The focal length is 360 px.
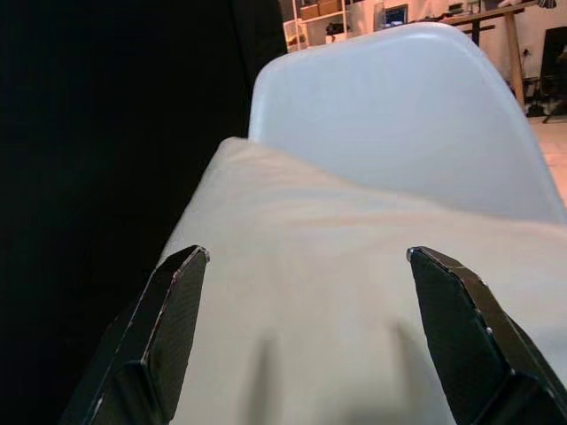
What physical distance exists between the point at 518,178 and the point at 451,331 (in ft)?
1.244

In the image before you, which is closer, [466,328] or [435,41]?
[466,328]

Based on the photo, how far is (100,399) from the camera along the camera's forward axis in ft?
0.211

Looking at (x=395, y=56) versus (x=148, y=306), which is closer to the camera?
(x=148, y=306)

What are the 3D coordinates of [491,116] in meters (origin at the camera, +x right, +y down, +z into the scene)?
(0.225, -0.105, 0.394)

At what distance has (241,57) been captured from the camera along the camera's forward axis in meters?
0.575

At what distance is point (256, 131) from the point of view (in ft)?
1.311

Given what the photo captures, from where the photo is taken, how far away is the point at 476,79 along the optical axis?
0.393m

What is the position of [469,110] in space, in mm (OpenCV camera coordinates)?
(202, -113, 397)

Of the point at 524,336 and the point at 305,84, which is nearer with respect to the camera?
the point at 524,336

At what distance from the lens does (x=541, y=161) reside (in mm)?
388

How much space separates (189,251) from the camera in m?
0.104

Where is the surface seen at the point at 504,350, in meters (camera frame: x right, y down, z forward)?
(0.042, 0.026, 0.068)

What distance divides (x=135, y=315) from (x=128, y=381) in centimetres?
1.3

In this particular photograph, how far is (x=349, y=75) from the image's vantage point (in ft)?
1.290

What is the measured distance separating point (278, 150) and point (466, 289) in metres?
0.329

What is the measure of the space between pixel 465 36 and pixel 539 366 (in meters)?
0.430

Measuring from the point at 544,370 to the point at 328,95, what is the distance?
1.203ft

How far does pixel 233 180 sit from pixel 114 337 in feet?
0.960

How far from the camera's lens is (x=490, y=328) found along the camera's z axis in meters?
0.072

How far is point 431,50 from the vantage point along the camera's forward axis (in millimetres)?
393
